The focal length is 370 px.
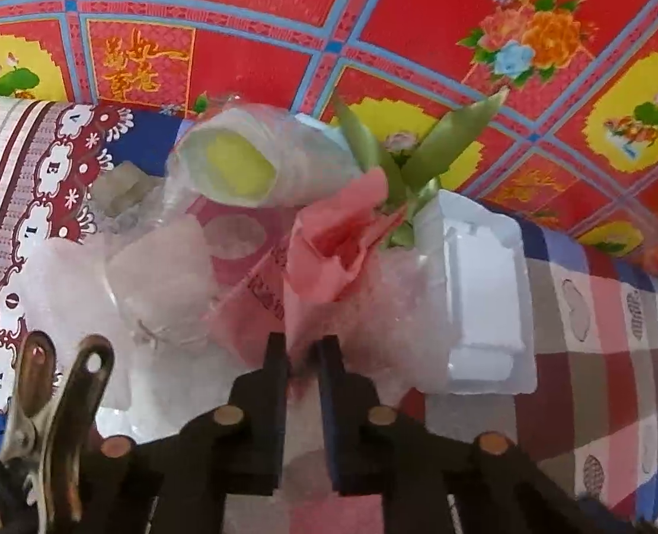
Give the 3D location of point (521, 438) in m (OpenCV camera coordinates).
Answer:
(0.131, 0.115, 0.199)

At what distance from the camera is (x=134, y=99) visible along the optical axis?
0.191 meters

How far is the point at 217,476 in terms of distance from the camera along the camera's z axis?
64mm

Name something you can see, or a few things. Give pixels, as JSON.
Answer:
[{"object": "pink paper", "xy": [334, 238]}]

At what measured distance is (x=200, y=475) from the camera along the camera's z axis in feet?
0.197

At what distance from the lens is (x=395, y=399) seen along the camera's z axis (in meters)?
0.170

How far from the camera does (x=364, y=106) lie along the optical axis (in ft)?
0.667

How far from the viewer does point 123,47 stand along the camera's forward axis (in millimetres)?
153

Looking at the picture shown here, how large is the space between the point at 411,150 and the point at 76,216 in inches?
8.30

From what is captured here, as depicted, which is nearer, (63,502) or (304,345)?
(63,502)

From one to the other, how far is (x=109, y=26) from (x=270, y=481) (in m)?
0.217

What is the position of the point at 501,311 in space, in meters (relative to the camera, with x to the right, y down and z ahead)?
(0.100, 0.026, 0.193)

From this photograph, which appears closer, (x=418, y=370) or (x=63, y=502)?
(x=63, y=502)

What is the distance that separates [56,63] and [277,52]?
0.144 metres

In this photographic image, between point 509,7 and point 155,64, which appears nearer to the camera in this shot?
point 509,7

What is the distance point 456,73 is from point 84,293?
8.15 inches

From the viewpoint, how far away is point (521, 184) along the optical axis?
25.8 cm

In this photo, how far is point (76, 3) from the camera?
11.7 centimetres
